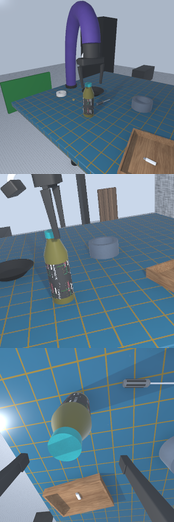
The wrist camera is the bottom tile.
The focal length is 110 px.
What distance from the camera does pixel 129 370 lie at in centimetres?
21.2

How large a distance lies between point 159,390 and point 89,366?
0.150 metres

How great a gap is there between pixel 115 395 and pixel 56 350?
0.458ft

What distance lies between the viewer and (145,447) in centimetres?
29.8

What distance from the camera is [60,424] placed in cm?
10.9

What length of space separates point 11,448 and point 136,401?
0.340 meters

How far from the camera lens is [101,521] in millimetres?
488

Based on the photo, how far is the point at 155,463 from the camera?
12.80 inches

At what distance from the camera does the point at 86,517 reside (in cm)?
47.2

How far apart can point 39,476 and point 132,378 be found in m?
0.373

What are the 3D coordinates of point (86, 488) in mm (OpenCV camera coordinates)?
(-2, 185, 376)

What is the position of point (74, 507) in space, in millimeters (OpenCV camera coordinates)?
(-50, 287, 429)

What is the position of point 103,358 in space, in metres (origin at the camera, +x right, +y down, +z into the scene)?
(0.030, -0.140, 0.203)

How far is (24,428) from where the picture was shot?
26.8cm

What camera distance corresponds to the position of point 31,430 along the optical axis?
0.271 metres

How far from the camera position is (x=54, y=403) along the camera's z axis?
9.48 inches

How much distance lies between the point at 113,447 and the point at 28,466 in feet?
0.865
